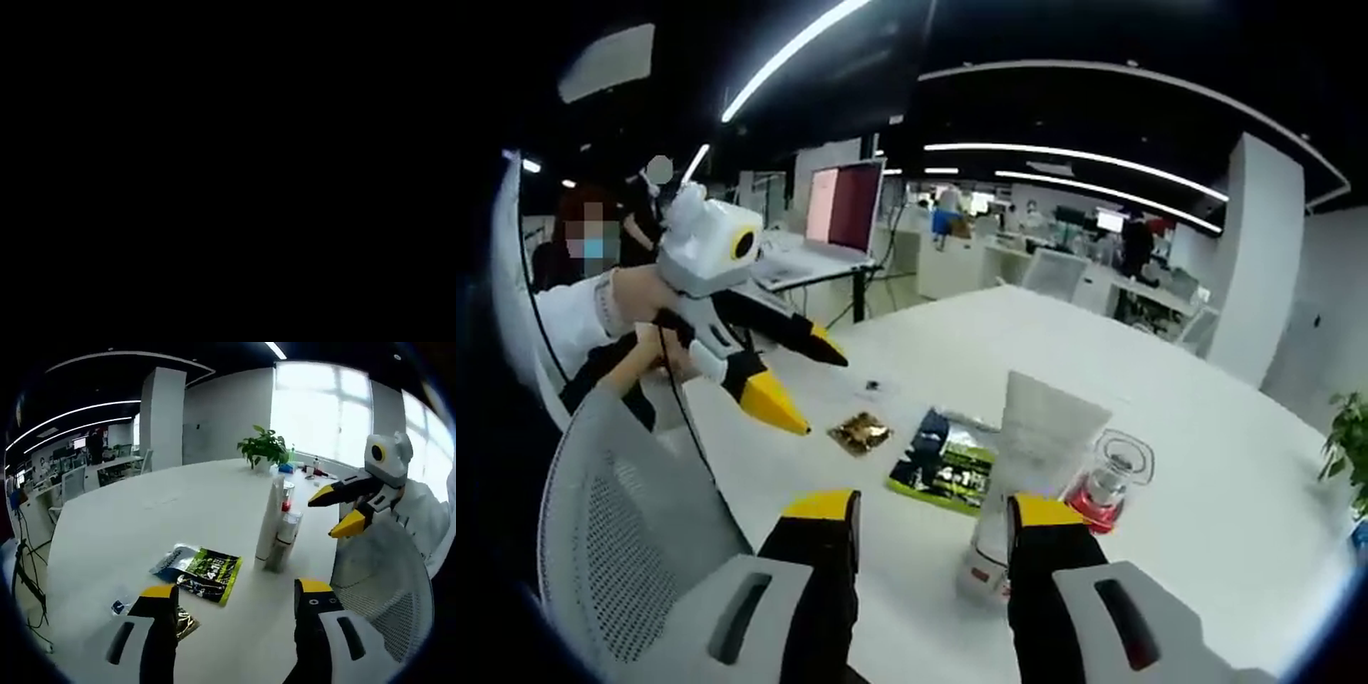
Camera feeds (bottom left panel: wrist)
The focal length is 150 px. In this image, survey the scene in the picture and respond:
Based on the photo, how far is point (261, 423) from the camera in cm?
232.6

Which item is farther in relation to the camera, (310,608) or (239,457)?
(239,457)

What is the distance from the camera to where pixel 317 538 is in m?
0.393

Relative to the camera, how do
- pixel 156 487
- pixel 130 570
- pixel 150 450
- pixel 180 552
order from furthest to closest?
pixel 150 450
pixel 156 487
pixel 180 552
pixel 130 570

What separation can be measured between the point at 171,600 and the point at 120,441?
19.720ft

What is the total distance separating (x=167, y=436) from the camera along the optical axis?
2499mm

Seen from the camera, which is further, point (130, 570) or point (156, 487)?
point (156, 487)

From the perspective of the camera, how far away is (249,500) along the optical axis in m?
0.601

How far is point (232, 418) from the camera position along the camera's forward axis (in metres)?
2.588

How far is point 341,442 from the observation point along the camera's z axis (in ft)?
5.546

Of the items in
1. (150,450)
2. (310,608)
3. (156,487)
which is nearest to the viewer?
(310,608)

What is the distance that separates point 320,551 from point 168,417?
10.319 feet

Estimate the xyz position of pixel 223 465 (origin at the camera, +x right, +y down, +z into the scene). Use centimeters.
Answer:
(-6.7, -42.0, 126.6)

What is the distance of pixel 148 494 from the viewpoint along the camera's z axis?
2.006 feet

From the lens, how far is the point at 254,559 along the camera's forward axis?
12.60 inches

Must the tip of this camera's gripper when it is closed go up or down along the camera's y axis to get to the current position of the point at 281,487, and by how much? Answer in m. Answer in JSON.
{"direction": "up", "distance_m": 0.090}

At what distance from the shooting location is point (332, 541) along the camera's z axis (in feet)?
1.238

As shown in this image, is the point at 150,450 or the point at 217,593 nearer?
the point at 217,593

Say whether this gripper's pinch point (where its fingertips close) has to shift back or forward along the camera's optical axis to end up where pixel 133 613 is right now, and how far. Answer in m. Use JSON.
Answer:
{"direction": "back", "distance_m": 0.067}

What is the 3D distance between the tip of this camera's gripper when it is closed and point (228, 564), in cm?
18.2

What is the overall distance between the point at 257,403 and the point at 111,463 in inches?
107.55

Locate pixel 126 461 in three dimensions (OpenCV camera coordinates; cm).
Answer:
(-165.2, -81.4, 188.7)

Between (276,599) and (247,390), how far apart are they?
3.195 meters

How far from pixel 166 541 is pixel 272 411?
2.730 m

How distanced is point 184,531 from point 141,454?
3.088 meters

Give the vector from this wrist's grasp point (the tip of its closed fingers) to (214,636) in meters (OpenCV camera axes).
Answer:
(-0.021, 0.130, 0.041)

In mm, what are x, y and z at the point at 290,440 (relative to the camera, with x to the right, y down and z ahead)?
(1005, -1243, 2208)
